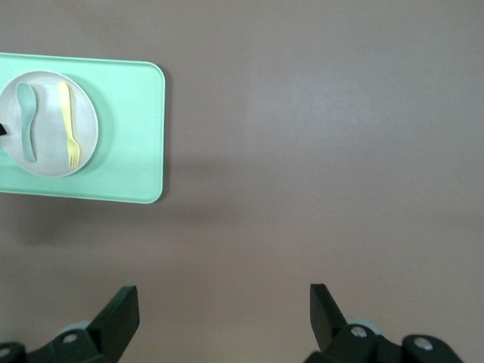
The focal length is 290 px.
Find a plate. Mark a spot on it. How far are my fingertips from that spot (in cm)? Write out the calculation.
Where the fingertips would meet: at (224, 289), depth ≈ 16.4 cm
Plate: at (49, 155), depth ≈ 57.1 cm
Forward = object depth − fingertip depth = 57.1 − 16.4 = 40.7 cm
Right of the fingertips ≈ -37.2 cm
Down from the fingertips ≈ -11.4 cm
Distance = √(forward² + right² + down²) = √(40.7² + (-37.2)² + (-11.4)²) = 56.3 cm
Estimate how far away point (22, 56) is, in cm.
54.4
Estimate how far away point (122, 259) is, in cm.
60.4
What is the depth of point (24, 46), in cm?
54.5
